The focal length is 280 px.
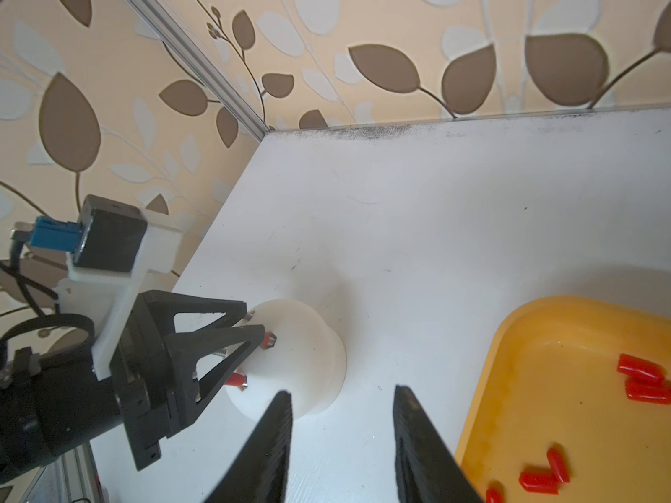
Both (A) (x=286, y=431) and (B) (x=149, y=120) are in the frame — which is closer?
(A) (x=286, y=431)

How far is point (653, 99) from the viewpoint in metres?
0.290

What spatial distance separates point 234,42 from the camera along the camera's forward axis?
20.67 inches

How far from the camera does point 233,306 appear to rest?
11.24 inches

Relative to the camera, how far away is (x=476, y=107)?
40.2cm

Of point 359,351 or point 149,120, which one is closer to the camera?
point 359,351

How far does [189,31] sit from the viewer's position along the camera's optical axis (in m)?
0.562

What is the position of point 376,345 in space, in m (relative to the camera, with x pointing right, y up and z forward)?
(0.048, -0.101, 0.328)

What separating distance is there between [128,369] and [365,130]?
46.6 cm

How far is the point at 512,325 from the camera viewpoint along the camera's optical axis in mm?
222

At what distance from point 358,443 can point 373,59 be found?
47.0 cm

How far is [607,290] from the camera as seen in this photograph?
0.241 m

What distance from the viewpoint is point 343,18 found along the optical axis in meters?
0.386

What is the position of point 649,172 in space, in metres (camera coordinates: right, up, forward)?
(0.293, 0.068, 0.259)

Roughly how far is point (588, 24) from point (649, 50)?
2.43 inches

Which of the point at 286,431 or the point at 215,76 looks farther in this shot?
the point at 215,76

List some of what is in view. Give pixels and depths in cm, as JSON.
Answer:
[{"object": "bare grey screw", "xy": [249, 315], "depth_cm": 29.0}, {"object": "dome", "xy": [303, 348], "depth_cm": 27.7}, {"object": "tray", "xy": [491, 369], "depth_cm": 21.9}]

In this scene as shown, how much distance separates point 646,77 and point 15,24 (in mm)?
847
